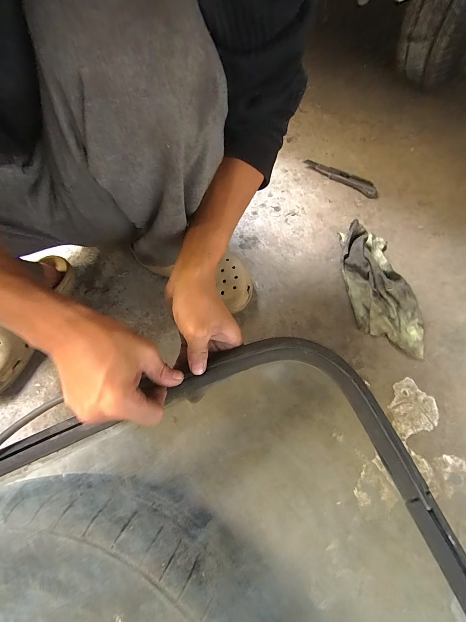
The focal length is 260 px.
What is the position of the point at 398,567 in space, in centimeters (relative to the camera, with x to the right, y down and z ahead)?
(21.9, 33.9, 34.9)

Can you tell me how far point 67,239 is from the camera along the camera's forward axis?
0.39m

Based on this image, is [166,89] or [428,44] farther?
[428,44]

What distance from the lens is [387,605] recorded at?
0.33 metres

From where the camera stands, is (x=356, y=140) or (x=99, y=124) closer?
(x=99, y=124)

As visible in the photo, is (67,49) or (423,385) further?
(423,385)

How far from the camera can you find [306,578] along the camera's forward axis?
343mm

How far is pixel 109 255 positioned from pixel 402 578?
27.35 inches

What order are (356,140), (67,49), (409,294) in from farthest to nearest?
(356,140), (409,294), (67,49)

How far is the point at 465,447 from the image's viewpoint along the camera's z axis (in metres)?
0.40

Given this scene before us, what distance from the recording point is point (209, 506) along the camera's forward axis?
0.37 metres

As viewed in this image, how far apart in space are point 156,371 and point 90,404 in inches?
2.30

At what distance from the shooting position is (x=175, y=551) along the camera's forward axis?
0.787ft

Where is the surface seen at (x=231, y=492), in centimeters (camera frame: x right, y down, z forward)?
(-0.2, 26.0, 37.9)

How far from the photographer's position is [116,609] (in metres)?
0.21

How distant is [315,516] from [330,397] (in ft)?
0.54

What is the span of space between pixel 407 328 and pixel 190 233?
42.8 cm

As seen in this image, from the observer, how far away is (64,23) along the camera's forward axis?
11.9cm

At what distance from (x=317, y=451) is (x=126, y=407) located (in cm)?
32.3

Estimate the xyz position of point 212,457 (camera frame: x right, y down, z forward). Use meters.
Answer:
(-0.032, 0.221, 0.398)

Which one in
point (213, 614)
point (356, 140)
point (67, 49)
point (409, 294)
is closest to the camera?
point (67, 49)

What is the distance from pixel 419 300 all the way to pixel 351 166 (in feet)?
1.28

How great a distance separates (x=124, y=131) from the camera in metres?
0.16
